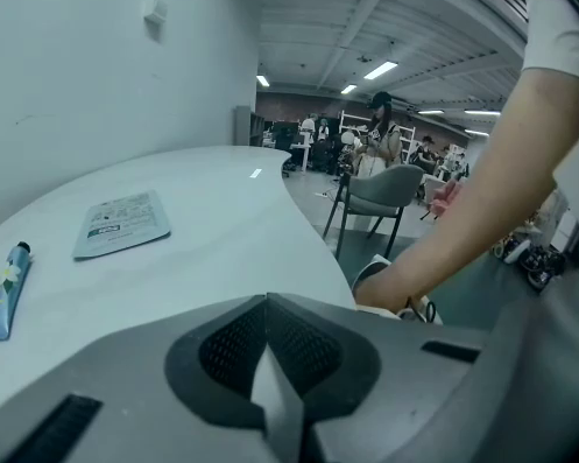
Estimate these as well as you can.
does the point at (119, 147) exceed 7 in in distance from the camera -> yes
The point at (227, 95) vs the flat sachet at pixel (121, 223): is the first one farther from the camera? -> yes
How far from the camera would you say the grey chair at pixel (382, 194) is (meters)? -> Roughly 1.011 m.
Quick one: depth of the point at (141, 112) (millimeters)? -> It's roughly 408 mm from the lens.
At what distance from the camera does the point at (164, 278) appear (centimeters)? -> Looks like 12.8 cm.
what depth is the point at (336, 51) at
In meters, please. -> It's roughly 2.270 m from the lens.
